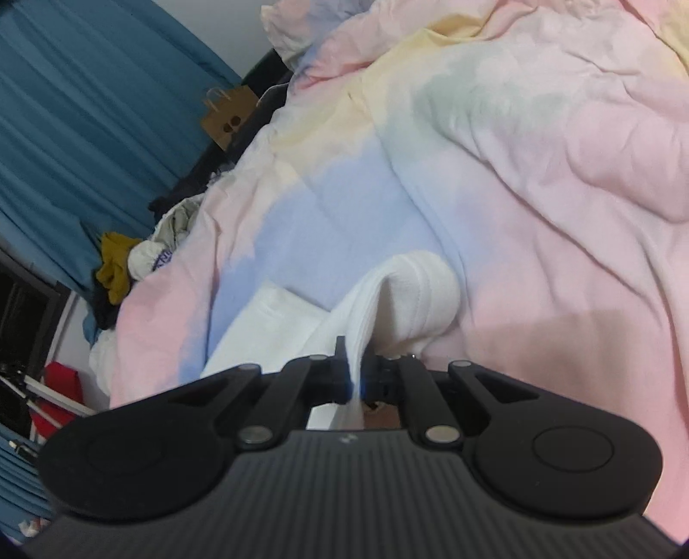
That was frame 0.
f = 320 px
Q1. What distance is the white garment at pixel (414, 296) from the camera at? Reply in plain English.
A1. The depth at the white garment at pixel (414, 296) is 5 inches.

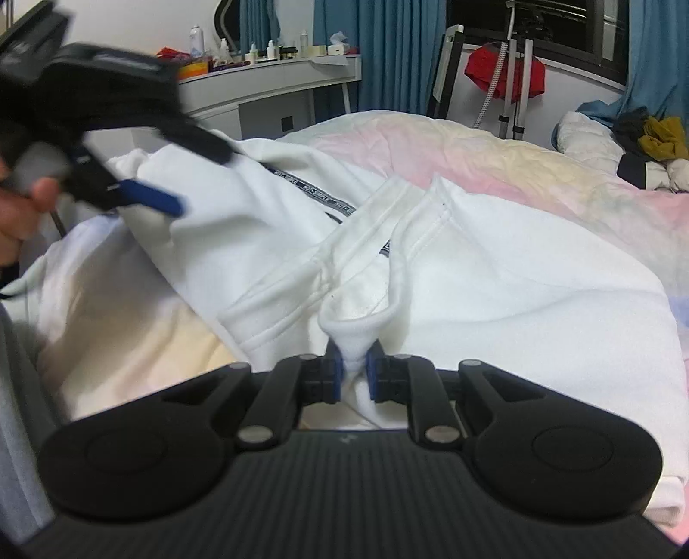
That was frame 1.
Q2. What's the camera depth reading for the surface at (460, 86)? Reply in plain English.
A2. Measured from the camera, the surface at (460, 86) is 59 inches away.

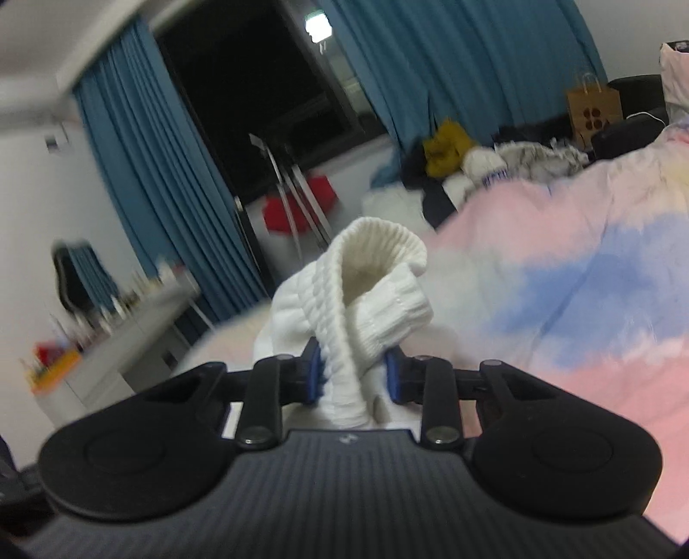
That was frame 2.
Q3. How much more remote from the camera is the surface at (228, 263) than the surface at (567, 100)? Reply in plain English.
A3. Behind the surface at (567, 100), at a greater camera distance, sits the surface at (228, 263), by 29 inches.

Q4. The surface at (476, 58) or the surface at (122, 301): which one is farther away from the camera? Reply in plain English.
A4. Between the surface at (122, 301) and the surface at (476, 58), the one that lies farther from the camera is the surface at (122, 301).

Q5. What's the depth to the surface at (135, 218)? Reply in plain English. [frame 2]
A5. The surface at (135, 218) is at a depth of 77 inches.

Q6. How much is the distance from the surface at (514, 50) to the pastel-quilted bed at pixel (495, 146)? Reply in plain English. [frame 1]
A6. Going straight from the surface at (514, 50) to the pastel-quilted bed at pixel (495, 146) covers 40 inches.

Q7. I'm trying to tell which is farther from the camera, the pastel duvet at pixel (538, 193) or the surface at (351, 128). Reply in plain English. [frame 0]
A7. Comparing the pastel duvet at pixel (538, 193) with the surface at (351, 128), the object at greater depth is the surface at (351, 128).

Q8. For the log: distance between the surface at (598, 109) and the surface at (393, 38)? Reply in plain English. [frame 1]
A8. Taking depth into account, the surface at (598, 109) and the surface at (393, 38) are 49 inches apart.

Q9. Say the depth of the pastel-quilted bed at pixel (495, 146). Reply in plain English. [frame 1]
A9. The depth at the pastel-quilted bed at pixel (495, 146) is 22 inches.

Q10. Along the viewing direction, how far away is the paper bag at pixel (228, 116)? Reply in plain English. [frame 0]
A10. The camera is separated from the paper bag at pixel (228, 116) by 55 inches.

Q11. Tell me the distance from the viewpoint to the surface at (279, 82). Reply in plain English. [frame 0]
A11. Looking through the camera, the surface at (279, 82) is about 43 inches away.

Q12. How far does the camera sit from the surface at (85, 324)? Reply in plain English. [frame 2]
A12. The distance from the camera to the surface at (85, 324) is 53 inches.

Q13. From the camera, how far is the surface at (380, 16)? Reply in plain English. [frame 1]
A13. The estimated depth of the surface at (380, 16) from the camera is 59 inches.

